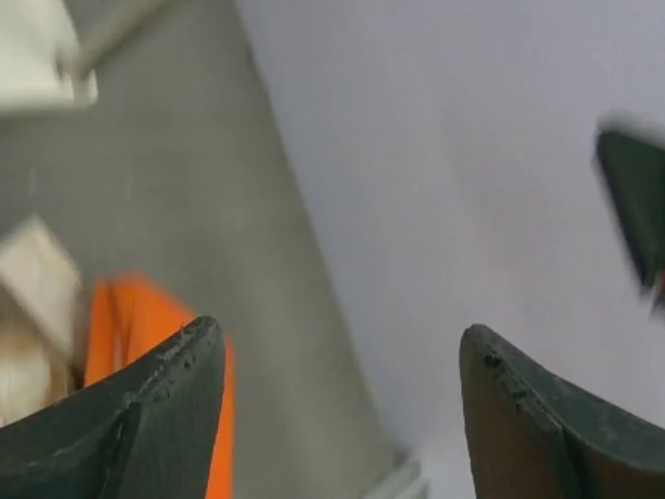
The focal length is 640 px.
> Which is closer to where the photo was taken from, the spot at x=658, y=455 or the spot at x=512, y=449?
The spot at x=658, y=455.
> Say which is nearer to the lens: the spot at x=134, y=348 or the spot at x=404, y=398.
The spot at x=134, y=348.
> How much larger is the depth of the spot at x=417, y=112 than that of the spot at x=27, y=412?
Approx. 32.1 centimeters.
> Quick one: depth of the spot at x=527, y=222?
Approx. 66.7 centimeters.
